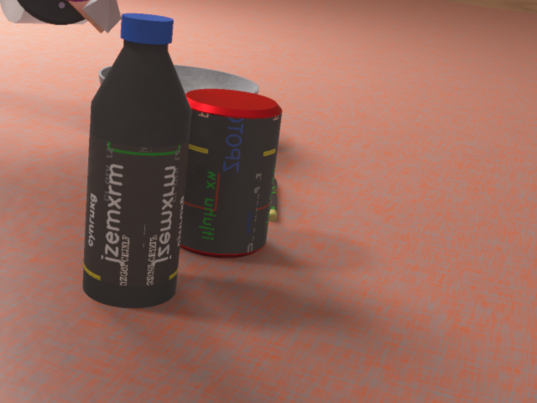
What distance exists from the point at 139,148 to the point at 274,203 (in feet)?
0.803

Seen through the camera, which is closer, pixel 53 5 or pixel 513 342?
pixel 513 342

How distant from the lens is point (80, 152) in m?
0.791

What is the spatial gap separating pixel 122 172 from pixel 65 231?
0.499ft

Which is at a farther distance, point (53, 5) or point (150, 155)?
point (53, 5)

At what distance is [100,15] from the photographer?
2.071ft

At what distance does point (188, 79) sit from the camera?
0.965 meters

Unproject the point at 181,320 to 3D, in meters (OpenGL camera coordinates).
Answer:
(-0.052, -0.072, -0.487)

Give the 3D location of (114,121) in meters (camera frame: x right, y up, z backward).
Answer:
(-0.087, 0.045, -0.458)

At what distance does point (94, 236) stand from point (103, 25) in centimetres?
23.8

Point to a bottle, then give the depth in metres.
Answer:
[137,171], 0.466 metres

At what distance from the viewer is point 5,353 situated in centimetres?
43.0

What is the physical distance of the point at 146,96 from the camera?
1.500ft

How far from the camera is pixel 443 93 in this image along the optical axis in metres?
1.349

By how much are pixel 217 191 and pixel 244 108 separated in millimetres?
61

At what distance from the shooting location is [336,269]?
1.934 feet

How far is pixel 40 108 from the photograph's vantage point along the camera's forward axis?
3.071 ft
